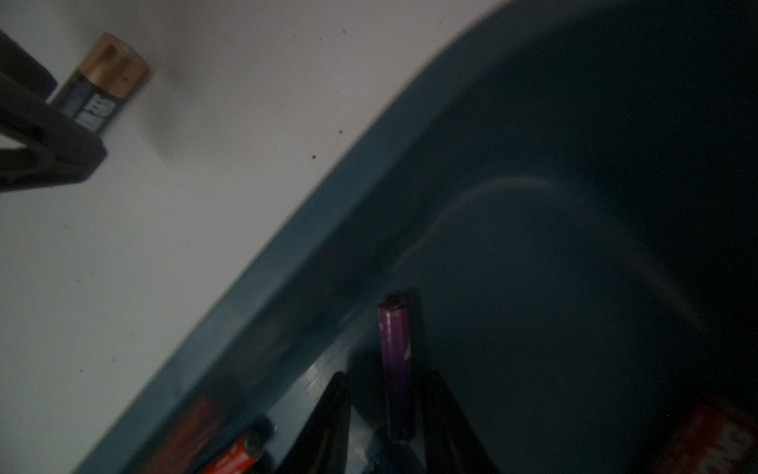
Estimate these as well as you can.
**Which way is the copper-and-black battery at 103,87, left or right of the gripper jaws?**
left

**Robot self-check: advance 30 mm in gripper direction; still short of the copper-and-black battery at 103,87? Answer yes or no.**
yes

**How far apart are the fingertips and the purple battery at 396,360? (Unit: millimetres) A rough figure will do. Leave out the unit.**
14

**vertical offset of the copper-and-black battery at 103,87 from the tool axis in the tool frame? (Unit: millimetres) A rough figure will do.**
up: 90

